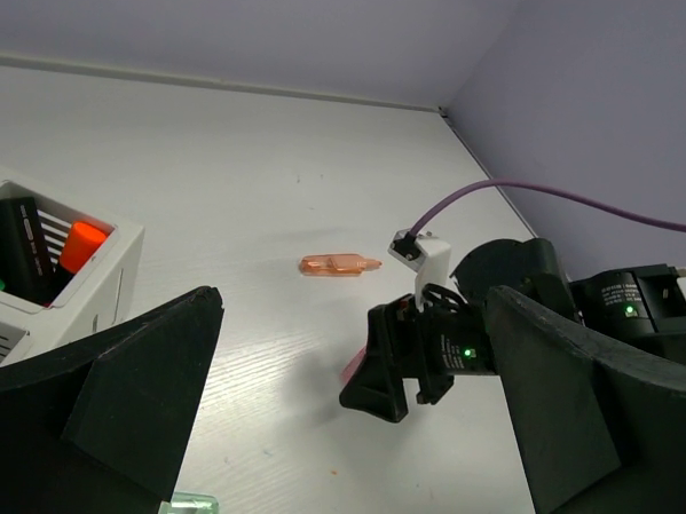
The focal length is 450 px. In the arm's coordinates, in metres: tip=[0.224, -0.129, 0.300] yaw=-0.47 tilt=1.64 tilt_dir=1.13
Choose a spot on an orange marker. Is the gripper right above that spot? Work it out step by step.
Orange marker: pixel (316, 265)
Going straight down, the gripper lands at: (186, 505)
Gap right in the picture ≈ 0.081 m
Gap up in the picture ≈ 0.268 m
Picture right, in the arm's axes = (cos(yaw), sin(yaw)) = (cos(-0.47), sin(-0.47)) = (0.892, -0.453)
Picture up, in the arm's axes = (-sin(yaw), cos(yaw)) = (0.453, 0.892)
Move = gap right * picture right + gap up * picture up = 0.081 * (0.892, -0.453) + 0.268 * (0.453, 0.892) = (0.194, 0.202) m
Target = tip + move = (0.224, -0.129) + (0.194, 0.202) = (0.418, 0.073) m
Length of the move = sqrt(0.194^2 + 0.202^2) = 0.280 m
Lined up (within 0.02 m)? 0.280 >= 0.02, so no
